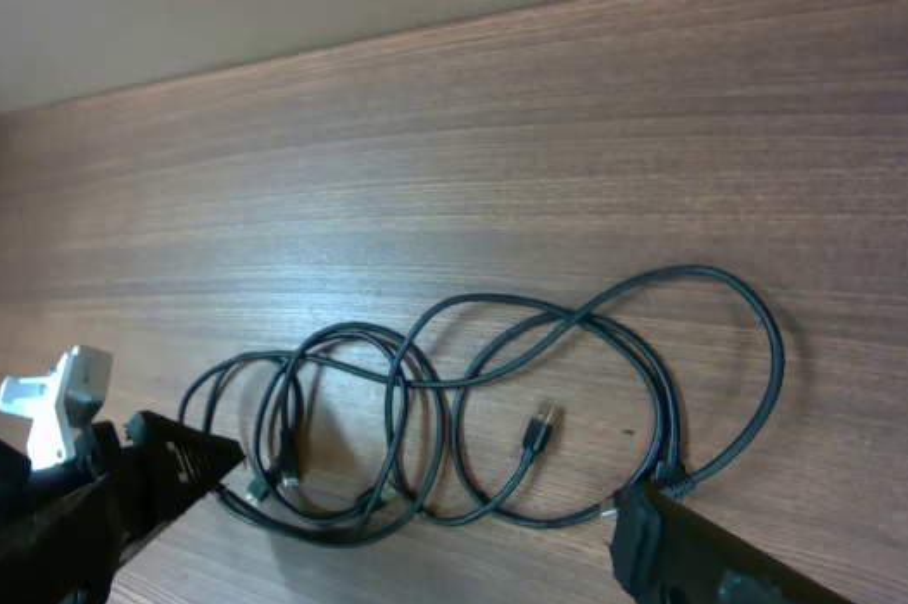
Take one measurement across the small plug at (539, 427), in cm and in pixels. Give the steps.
True span ≈ 3.1 cm
Opposite edges: (531, 450), (548, 405)
Span in the image = sqrt((548 - 531)^2 + (450 - 405)^2) = 48 px
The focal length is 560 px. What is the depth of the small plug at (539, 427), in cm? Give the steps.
Depth = focal length * true span / span in the image = 560 * 3.1 / 48 = 36.2 cm
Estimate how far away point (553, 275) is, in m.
0.374
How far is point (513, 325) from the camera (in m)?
0.380
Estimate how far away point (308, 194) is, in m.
0.492
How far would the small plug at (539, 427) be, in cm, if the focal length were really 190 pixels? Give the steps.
Depth = focal length * true span / span in the image = 190 * 3.1 / 48 = 12.3 cm
